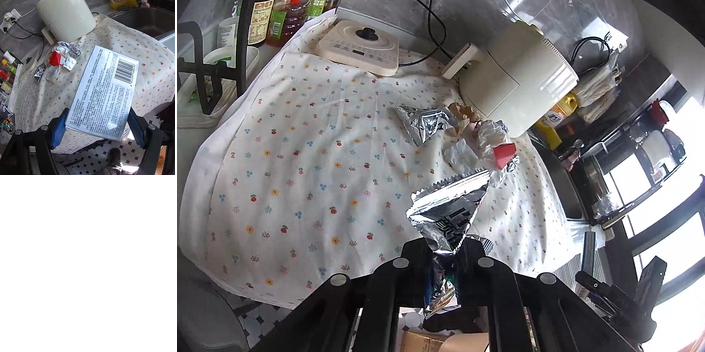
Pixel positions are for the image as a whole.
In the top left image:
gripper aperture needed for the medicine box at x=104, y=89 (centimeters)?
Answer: Best guess: 6.2 centimeters.
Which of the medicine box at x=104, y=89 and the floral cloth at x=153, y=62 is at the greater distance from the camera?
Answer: the floral cloth
